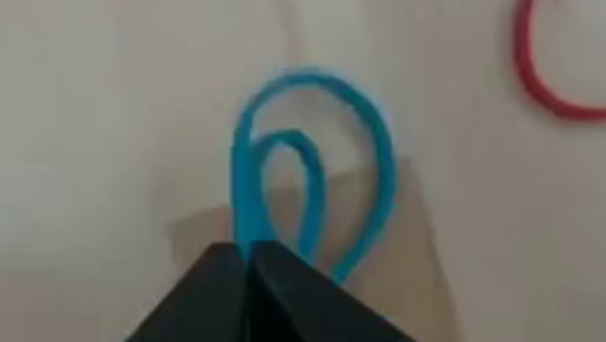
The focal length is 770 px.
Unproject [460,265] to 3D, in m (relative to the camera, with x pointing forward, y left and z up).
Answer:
(0.144, -0.028, -0.017)

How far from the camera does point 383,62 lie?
0.145 m

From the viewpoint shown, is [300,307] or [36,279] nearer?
[300,307]

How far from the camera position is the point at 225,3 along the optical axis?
14.2cm

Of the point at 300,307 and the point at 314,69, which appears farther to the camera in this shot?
the point at 314,69

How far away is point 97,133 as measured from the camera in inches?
5.41

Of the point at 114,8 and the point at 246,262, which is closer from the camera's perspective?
the point at 246,262

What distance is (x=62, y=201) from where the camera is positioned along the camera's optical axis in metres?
0.136

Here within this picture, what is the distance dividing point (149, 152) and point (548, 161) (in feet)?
0.238

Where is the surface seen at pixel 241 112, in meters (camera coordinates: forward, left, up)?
(0.141, 0.012, 0.011)

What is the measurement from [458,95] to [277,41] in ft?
0.114

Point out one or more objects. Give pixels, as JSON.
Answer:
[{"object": "blue rubber band", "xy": [312, 173]}]

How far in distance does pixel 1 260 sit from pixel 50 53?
0.040 metres

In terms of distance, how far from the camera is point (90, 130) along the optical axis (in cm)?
13.7

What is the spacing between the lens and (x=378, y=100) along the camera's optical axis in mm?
144

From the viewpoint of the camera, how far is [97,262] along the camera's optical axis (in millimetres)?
136

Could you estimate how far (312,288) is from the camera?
0.090 metres

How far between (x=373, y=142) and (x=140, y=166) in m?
0.043
